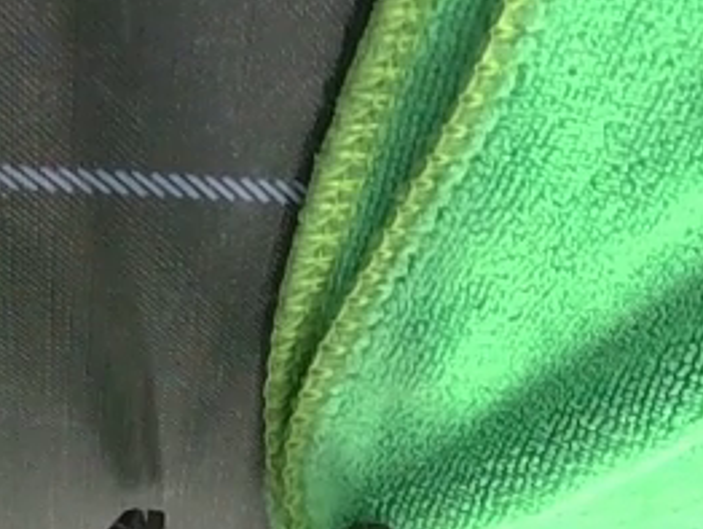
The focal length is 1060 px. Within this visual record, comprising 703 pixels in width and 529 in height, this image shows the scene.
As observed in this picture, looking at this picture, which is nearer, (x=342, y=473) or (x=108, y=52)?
(x=108, y=52)

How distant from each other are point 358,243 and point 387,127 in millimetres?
15

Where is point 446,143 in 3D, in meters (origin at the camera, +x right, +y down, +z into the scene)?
(0.010, -0.013, 0.119)

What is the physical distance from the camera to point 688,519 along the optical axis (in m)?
0.162

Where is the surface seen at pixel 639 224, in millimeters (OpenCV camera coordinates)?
(34, -4, 129)

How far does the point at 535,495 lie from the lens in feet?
0.480

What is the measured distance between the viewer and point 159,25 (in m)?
0.111

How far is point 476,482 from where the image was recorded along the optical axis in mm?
146

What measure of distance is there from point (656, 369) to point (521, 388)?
0.68 inches

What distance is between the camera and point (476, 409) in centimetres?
14.2

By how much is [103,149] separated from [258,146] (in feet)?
0.057

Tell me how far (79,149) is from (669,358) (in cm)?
7.8

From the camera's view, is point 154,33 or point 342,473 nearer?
point 154,33

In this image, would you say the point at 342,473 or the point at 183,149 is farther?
the point at 342,473

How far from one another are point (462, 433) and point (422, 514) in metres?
0.014

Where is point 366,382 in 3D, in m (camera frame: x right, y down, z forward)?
(0.002, 0.015, 0.136)

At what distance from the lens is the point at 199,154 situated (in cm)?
12.0

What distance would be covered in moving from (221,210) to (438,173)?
2.6cm

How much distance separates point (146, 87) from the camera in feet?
0.375

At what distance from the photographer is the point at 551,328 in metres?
0.137

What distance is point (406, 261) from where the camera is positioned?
127mm
